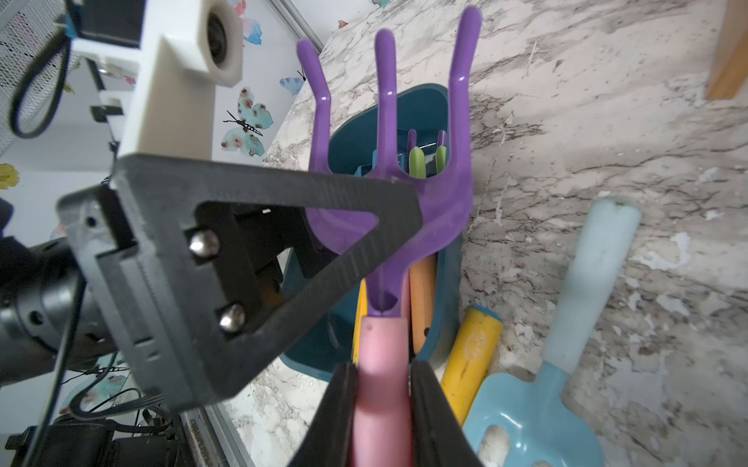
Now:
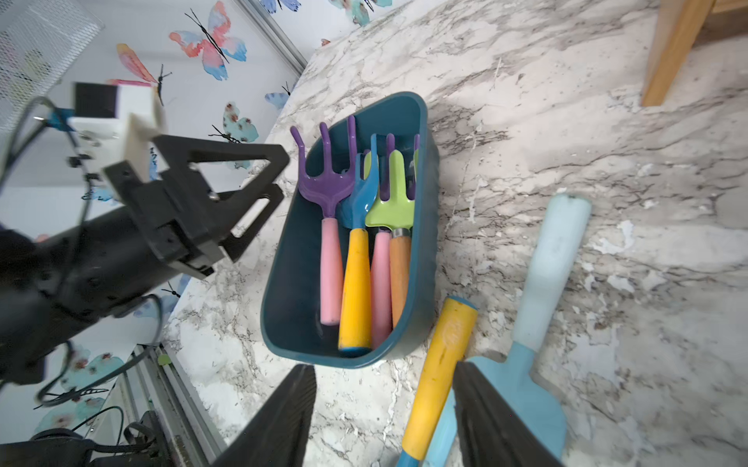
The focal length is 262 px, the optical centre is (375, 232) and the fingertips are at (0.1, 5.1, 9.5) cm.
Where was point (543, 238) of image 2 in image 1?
[583, 248]
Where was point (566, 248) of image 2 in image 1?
[610, 262]
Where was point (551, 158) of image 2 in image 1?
[592, 157]
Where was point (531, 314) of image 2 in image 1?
[565, 332]
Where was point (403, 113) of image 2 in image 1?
[426, 103]
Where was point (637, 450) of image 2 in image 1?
out of view
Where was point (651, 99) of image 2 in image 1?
[720, 91]
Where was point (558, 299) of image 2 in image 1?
[598, 317]
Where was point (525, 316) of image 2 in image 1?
[558, 333]
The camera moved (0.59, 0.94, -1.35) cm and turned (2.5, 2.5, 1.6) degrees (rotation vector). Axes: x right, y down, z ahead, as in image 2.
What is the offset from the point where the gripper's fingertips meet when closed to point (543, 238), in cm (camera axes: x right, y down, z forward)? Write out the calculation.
Match in image 1: (583, 248)
Lens distortion: small
Without the rotation = (583, 248) rotated by (-2.5, -2.5, -1.6) degrees = (566, 253)
Shift in x = 566 − 543 = 23 px
Pixels from centre = 566 − 375 = 191 px
Depth = (focal length × move right − pixels from centre × move ahead) ÷ shift = (262 × 0.59 − 191 × (-1.35)) ÷ 23 = (154.58 − (-257.85)) ÷ 23 = 412.43 ÷ 23 = 17.9 cm
Right of the camera = (x − centre x) × depth ÷ focal length = (543 − 375) × 17.9 ÷ 262 = 11.5 cm
Down from the camera = (y − centre y) × depth ÷ focal length = (238 − 232) × 17.9 ÷ 262 = 0.4 cm
From the fingertips = (right, down, depth) − fingertips = (11.5, 0.4, 17.9) − (0.1, 5.1, 9.5) = (11.4, -4.7, 8.4) cm
Would the fingertips close on that exact spot? no
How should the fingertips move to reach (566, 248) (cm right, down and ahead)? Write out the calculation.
Match in image 1: (610, 262)
Lens distortion: small
Without the rotation = (610, 262) rotated by (-2.5, -2.5, -1.6) degrees = (592, 266)
Shift in x = 592 − 566 = 26 px
Pixels from centre = 592 − 375 = 217 px
Depth = (focal length × move right − pixels from centre × move ahead) ÷ shift = (262 × 0.59 − 217 × (-1.35)) ÷ 26 = (154.58 − (-292.95)) ÷ 26 = 447.53 ÷ 26 = 17.2 cm
Right of the camera = (x − centre x) × depth ÷ focal length = (566 − 375) × 17.2 ÷ 262 = 12.5 cm
Down from the camera = (y − centre y) × depth ÷ focal length = (248 − 232) × 17.2 ÷ 262 = 1.1 cm
From the fingertips = (right, down, depth) − fingertips = (12.5, 1.1, 17.2) − (0.1, 5.1, 9.5) = (12.4, -4.0, 7.7) cm
Would the fingertips close on that exact spot? no
